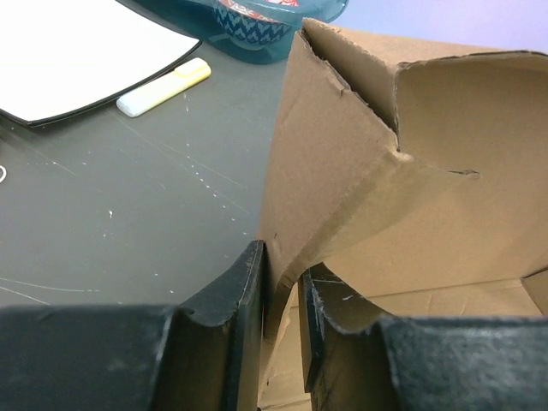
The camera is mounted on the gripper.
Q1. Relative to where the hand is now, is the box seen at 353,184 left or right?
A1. Right.

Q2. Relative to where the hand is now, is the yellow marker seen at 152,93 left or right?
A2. Left.

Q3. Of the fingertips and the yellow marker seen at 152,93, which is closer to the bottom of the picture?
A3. The fingertips.

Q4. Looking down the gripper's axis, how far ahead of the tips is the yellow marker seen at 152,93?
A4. 21.1 cm.

